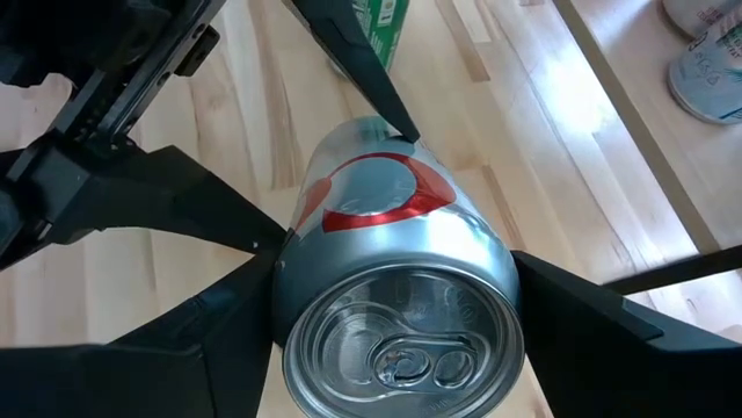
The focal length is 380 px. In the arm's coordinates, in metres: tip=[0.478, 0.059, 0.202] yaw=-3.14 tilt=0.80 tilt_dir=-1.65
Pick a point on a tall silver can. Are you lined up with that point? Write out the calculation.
Tall silver can: pixel (398, 325)
Where the gripper would land if it went straight down: (404, 269)
Error right in the picture ≈ -0.006 m
Error up in the picture ≈ -0.018 m
Picture right, in the arm's axes = (cos(yaw), sin(yaw)) = (cos(-3.14), sin(-3.14)) = (-1.000, -0.002)
Picture up, in the arm's axes = (-sin(yaw), cos(yaw)) = (0.002, -1.000)
Move = error right × picture right + error up × picture up = -0.006 × (-1.000, -0.002) + (-0.018) × (0.002, -1.000) = (0.006, 0.018) m
Target = tip + move = (0.478, 0.059) + (0.006, 0.018) = (0.484, 0.077) m
Distance to move = √(0.006² + 0.018²) = 0.019 m
Lined up (within 0.02 m)? 0.019 < 0.02, so yes
